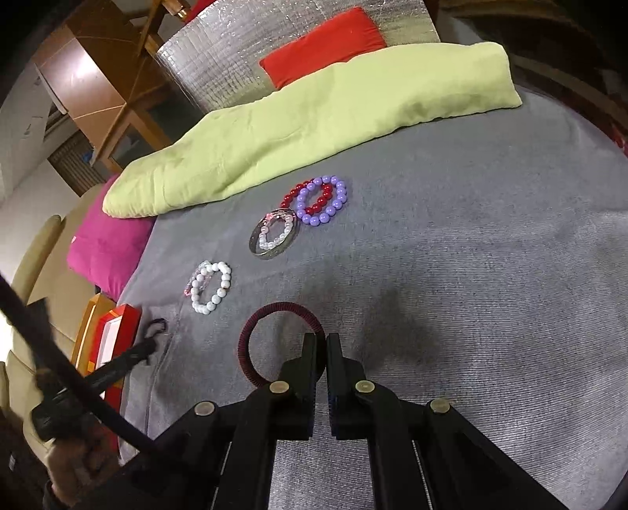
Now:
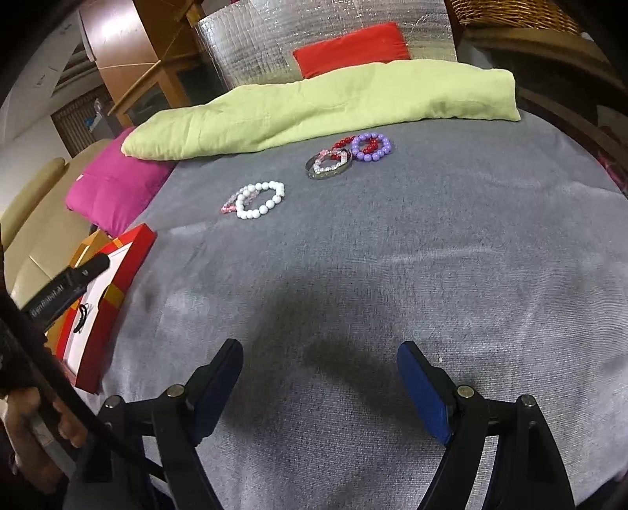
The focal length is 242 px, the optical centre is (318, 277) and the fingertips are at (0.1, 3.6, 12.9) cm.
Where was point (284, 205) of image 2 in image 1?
[228, 300]
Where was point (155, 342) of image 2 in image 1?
[148, 434]
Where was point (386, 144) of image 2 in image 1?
[339, 193]
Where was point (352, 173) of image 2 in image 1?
[295, 250]
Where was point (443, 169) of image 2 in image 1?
[408, 233]
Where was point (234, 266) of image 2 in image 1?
[190, 376]
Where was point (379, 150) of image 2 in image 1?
[329, 207]
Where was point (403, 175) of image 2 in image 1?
[350, 254]
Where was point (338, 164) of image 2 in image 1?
[282, 236]
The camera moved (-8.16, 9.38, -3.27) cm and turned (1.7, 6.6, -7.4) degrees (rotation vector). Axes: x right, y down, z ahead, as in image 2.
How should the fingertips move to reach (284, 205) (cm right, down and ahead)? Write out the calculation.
Same point in image 1: (228, 300)
Lens distortion: small
Corrected for the turn = (228, 300) rotated by (-1.7, -6.6, 7.4) degrees = (192, 294)
Shift in x = 192 - 284 = -92 px
Pixels from centre = 192 - 318 = -126 px
Depth = (focal length * move right - pixels from centre * move ahead) / shift = (242 * (-8.16) - (-126) * (-3.27)) / (-92) = (-1974.72 - 412.02) / (-92) = -2386.74 / (-92) = 25.9 cm
Right of the camera: about -3.8 cm
Down from the camera: about -7.9 cm
From the fingertips = (right, down, depth) - fingertips = (-3.8, -7.9, 25.9) - (0.1, 3.6, 12.9) = (-3.9, -11.5, 13.0) cm
Would the fingertips close on that exact spot? no
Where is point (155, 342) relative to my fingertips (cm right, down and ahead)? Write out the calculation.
Same point in image 1: (148, 434)
Lens distortion: too large to triangulate
Depth by eye: about 18.6 cm
Right of the camera: about -15.4 cm
Down from the camera: about 6.2 cm
From the fingertips = (right, down, depth) - fingertips = (-15.4, 6.2, 18.6) - (0.1, 3.6, 12.9) = (-15.5, 2.6, 5.7) cm
Would the fingertips close on that exact spot? no
